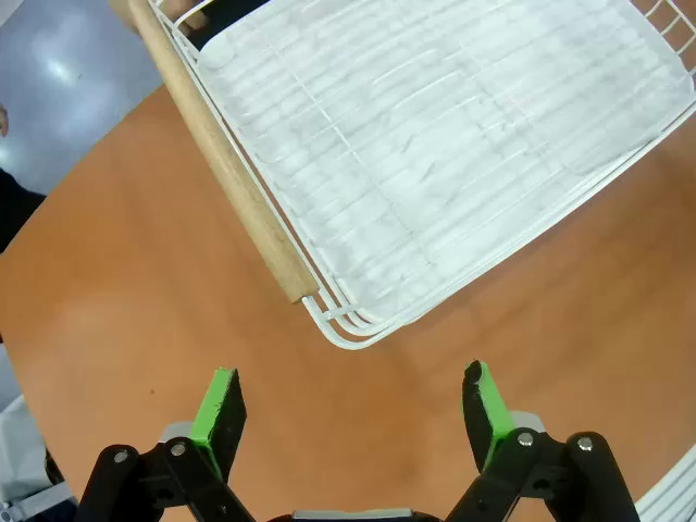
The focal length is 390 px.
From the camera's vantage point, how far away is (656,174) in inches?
10.72

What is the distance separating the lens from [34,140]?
1.238 metres

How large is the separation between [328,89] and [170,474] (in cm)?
31.1

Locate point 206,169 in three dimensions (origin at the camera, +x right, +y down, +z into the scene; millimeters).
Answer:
(-123, -86, 323)

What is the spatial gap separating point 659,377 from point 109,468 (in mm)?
379

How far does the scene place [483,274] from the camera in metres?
0.285

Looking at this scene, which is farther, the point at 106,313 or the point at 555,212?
the point at 106,313

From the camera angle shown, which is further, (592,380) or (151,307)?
(151,307)

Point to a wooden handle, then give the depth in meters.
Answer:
[223,163], 0.172 meters

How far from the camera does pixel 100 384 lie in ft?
1.039

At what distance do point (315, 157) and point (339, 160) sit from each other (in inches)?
0.78

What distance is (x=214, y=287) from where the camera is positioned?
311 mm

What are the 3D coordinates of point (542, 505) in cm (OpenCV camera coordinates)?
(16.0, 19.5, 25.4)

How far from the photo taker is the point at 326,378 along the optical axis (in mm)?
291

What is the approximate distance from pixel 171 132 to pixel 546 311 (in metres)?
0.362

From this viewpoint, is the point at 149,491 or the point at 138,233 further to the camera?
the point at 138,233

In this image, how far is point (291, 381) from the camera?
0.294 metres

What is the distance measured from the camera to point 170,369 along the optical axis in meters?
0.309
